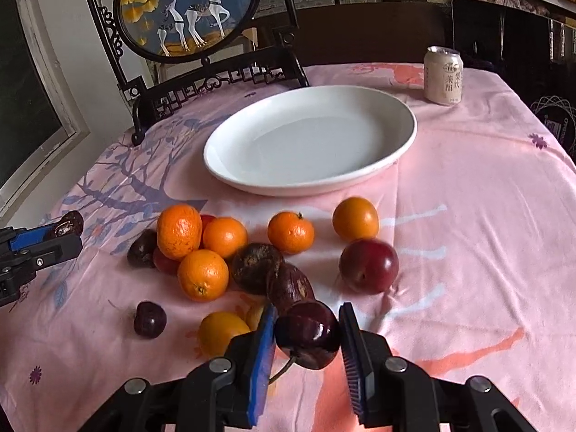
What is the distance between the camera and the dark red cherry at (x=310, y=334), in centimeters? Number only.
10.2
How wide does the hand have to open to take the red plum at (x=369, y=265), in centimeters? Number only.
4.0
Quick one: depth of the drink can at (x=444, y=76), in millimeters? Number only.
343
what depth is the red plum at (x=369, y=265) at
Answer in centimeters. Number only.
17.7
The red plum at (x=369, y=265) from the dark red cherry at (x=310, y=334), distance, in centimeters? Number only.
8.7
